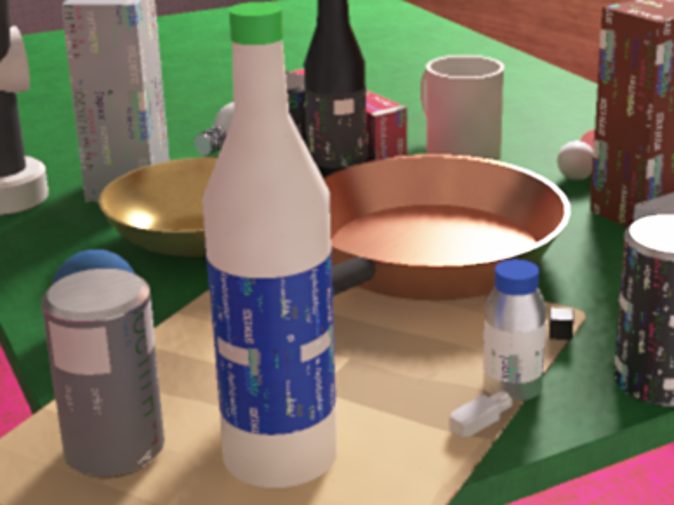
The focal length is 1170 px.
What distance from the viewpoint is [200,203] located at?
3.741 ft

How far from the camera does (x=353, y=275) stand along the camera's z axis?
0.923m

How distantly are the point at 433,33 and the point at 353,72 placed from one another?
64.1 centimetres

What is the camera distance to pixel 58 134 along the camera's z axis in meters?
1.365

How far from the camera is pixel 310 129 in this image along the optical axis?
113.9cm

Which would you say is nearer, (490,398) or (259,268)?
(259,268)

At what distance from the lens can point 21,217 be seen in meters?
1.154

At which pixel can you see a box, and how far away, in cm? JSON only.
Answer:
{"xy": [115, 82], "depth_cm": 112.4}

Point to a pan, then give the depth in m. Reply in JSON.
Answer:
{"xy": [436, 224], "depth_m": 1.096}

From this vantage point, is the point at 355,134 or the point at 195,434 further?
the point at 355,134

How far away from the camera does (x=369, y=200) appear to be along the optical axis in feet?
3.691

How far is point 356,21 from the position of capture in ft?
5.861

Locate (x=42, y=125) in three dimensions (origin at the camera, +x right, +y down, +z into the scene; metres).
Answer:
(-0.347, -0.150, 1.393)

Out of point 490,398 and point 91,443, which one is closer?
point 91,443

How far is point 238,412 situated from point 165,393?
136mm

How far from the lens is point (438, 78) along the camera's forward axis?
1.206m

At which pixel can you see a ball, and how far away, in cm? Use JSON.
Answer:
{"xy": [575, 160], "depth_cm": 117.5}

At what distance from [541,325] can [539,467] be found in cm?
10.0

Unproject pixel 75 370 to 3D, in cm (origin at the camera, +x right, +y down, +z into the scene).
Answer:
(-16.1, 7.2, 73.3)

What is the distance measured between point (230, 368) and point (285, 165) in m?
0.137
